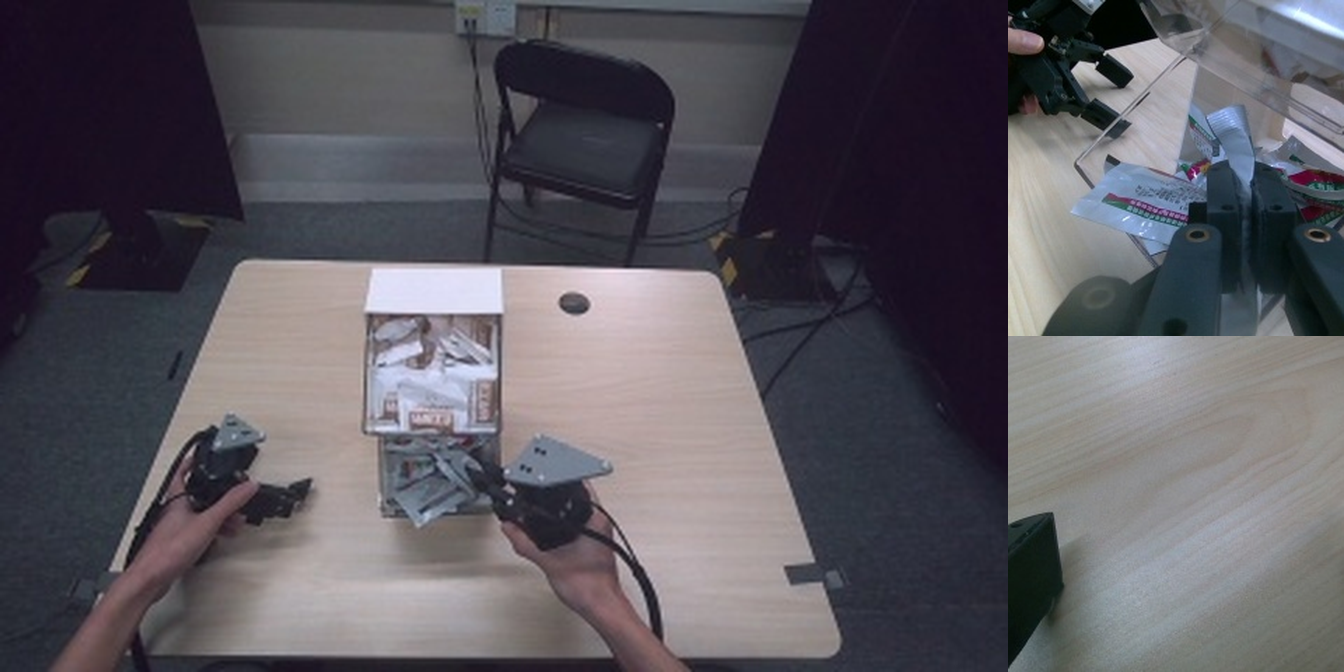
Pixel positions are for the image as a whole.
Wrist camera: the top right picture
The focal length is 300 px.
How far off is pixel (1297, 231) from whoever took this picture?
Its depth is about 7.2 cm.
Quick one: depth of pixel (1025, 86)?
33.3 cm, roughly.
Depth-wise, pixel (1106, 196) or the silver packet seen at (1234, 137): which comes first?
The silver packet seen at (1234, 137) is nearer the lens.
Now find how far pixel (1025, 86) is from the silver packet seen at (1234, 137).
Around 28.8 cm, point to point.
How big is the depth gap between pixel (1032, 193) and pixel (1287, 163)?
That's about 8.7 cm.
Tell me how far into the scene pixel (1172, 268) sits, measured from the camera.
About 6.1 cm.
